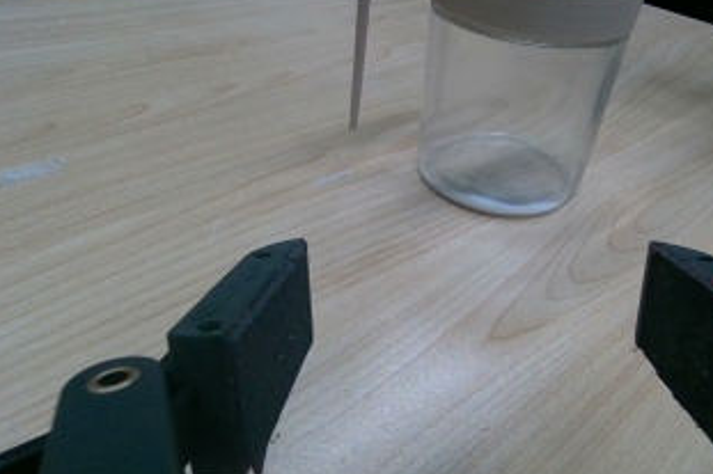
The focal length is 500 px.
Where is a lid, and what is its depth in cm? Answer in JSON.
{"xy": [553, 8], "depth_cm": 15.9}
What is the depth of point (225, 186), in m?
0.216
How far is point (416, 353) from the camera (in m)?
0.158
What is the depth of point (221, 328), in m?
0.067
